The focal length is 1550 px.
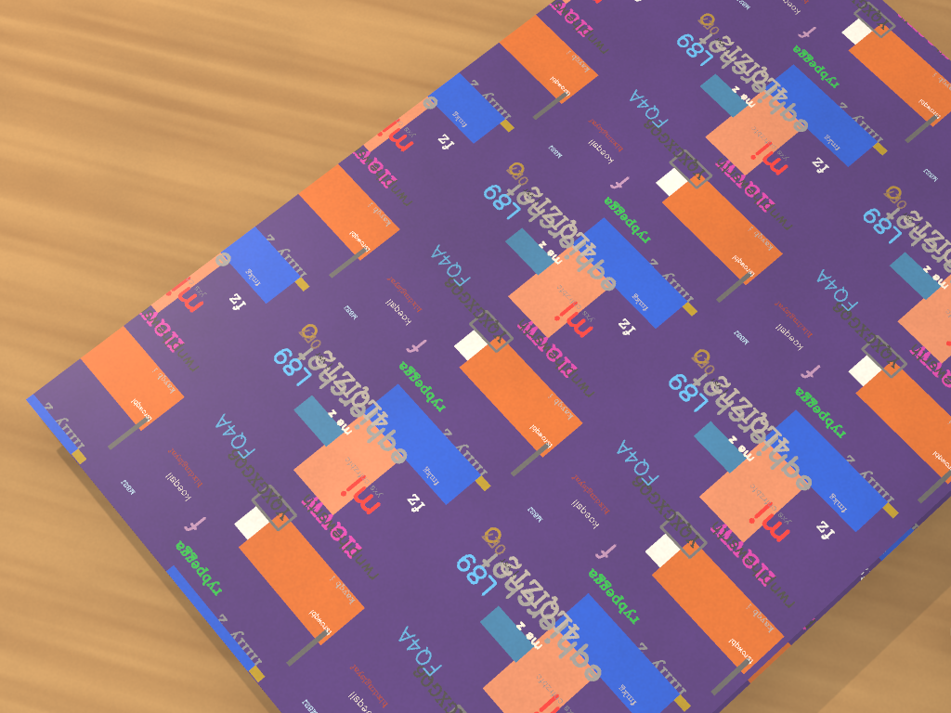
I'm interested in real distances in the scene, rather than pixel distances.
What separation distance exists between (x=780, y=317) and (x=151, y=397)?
0.514ft

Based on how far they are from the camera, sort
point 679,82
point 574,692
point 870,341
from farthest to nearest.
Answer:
point 679,82 → point 870,341 → point 574,692

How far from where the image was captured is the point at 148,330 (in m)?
0.384

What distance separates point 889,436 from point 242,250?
16.7cm

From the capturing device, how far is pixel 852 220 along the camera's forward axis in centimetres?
39.6

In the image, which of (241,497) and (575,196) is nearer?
(241,497)

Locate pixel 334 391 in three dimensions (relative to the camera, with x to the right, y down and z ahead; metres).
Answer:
(-0.034, 0.009, 0.379)

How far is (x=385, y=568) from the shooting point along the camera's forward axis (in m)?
0.363

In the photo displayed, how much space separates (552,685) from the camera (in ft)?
1.161

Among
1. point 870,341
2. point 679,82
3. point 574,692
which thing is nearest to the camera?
point 574,692

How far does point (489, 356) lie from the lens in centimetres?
38.2

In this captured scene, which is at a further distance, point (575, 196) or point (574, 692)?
point (575, 196)

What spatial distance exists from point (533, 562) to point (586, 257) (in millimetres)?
80

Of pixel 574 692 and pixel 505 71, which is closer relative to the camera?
pixel 574 692

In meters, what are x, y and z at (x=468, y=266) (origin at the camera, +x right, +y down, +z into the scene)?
(-0.002, -0.023, 0.391)

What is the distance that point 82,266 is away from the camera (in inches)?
15.95

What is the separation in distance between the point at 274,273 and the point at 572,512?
9.6 centimetres

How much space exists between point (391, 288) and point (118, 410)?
7.3 centimetres

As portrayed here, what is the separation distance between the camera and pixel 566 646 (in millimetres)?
357

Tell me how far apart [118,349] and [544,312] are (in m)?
0.106

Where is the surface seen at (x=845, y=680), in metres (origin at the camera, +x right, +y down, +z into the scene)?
(0.088, 0.077, 0.368)

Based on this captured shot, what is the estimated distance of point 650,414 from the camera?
1.238 feet

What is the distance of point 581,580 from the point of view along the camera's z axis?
14.28 inches
